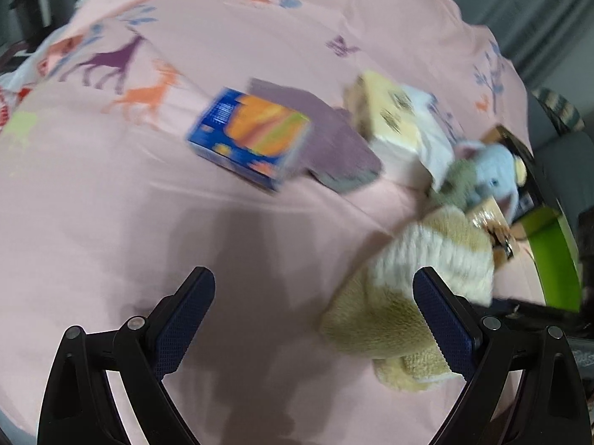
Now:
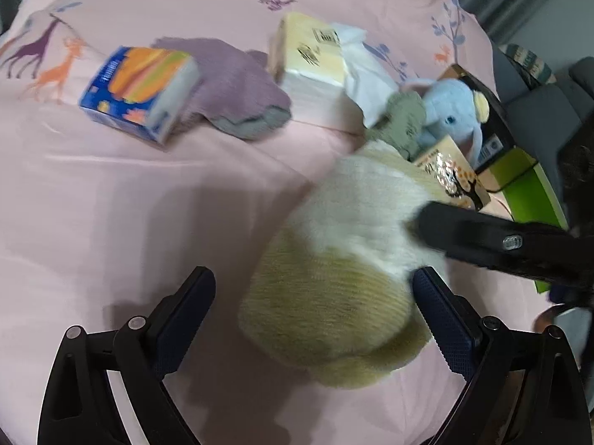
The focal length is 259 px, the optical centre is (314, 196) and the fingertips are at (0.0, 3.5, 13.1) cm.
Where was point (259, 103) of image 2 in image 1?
[358, 166]
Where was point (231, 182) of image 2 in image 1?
[331, 230]
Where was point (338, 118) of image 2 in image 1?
[406, 176]
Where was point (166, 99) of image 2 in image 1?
[290, 157]
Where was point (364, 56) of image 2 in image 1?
[429, 120]
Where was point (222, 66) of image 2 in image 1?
[320, 123]
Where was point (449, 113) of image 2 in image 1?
[493, 176]
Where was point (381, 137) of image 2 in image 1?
[447, 202]
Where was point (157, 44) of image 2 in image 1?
[254, 88]
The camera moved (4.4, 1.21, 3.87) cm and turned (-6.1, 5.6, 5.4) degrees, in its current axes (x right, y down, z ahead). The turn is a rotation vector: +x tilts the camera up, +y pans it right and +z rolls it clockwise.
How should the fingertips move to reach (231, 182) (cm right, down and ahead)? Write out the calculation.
Same point in image 1: (331, 230)
Lens distortion: small
With the camera's turn undone = (331, 230) rotated by (6.1, -5.6, -5.4) degrees = (307, 202)
Parallax in x = 307 − 231 = 76 px
Pixels from centre = 307 − 314 = -7 px
Depth = (focal length × move right − pixels from centre × move ahead) / parallax = (259 × 4.4 − (-7) × 3.87) / 76 = (1139.6 − (-27.09)) / 76 = 1166.69 / 76 = 15.4 cm
Right of the camera ≈ -5.1 cm
Down from the camera ≈ -0.9 cm
Offset = (right, down, depth) − fingertips = (-5.1, -0.9, 15.4) − (0.0, 3.5, 13.1) = (-5.1, -4.4, 2.3) cm
Between the fingers? no
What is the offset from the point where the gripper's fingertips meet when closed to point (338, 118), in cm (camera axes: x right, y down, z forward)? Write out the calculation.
Same point in image 1: (406, 176)
Lens distortion: too large to triangulate
Depth by eye ≈ 20.7 cm
Right of the camera ≈ 2.0 cm
Down from the camera ≈ -6.5 cm
Offset = (right, down, depth) − fingertips = (2.0, -6.5, 20.7) − (0.0, 3.5, 13.1) = (2.0, -10.0, 7.6) cm
Between the fingers? no
